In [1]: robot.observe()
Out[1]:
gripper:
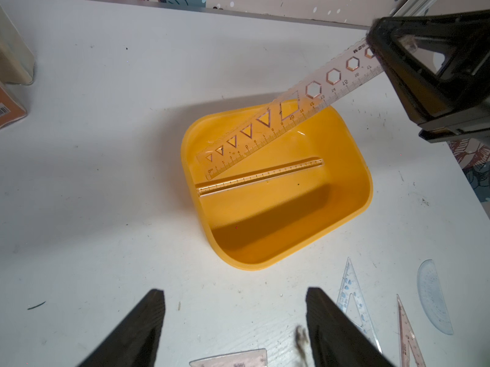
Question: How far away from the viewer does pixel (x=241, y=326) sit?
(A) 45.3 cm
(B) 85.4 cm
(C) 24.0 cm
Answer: C

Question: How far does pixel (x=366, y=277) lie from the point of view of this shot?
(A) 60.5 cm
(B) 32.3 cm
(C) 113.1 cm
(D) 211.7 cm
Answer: B

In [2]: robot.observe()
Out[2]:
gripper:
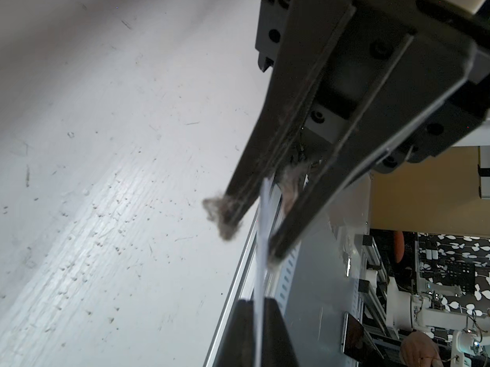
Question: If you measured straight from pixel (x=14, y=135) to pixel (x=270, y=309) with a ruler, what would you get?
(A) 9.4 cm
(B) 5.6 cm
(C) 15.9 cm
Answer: C

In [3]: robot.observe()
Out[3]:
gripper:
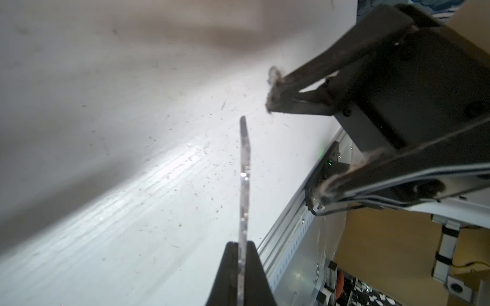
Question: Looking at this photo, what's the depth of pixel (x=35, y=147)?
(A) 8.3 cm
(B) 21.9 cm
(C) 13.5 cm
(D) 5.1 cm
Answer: A

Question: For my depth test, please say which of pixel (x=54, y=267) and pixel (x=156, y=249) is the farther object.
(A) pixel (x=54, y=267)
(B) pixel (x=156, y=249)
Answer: B

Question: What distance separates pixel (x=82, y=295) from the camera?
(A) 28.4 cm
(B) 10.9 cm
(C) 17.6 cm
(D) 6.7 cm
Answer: B

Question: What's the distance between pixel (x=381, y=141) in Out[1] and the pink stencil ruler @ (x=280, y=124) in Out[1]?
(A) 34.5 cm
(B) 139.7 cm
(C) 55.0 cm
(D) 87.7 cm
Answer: A

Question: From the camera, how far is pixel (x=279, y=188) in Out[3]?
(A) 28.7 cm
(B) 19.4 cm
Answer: A

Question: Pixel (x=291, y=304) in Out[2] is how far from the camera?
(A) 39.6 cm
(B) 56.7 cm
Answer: A

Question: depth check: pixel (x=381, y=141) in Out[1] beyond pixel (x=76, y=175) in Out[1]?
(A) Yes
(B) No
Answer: A

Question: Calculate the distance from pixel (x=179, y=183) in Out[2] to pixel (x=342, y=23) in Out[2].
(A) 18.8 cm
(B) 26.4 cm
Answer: A

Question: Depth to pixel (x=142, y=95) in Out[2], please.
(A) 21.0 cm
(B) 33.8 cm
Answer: A

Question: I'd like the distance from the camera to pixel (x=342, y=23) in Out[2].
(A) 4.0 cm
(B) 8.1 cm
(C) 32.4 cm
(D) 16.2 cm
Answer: B

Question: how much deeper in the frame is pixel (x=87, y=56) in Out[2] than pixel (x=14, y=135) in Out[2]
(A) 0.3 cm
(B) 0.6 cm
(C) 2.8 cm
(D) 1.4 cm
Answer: C

